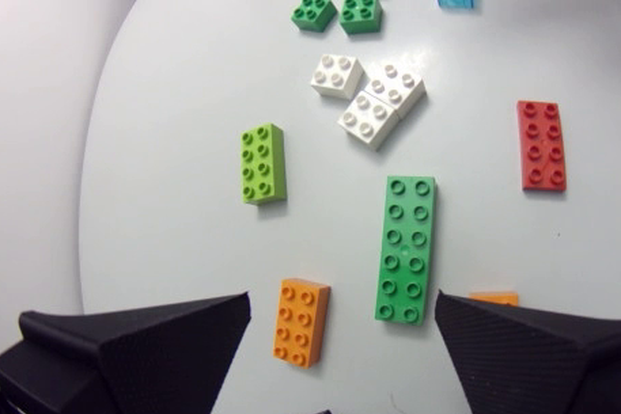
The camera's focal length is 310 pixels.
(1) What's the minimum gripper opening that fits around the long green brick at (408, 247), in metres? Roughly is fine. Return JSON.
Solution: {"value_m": 0.03}
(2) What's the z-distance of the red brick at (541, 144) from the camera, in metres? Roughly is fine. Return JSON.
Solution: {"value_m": 0.17}
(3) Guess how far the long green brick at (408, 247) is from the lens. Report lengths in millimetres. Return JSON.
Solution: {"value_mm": 190}
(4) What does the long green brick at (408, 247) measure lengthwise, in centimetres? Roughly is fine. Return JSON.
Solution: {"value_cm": 9}
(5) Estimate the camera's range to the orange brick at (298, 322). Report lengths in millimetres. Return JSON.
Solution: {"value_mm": 211}
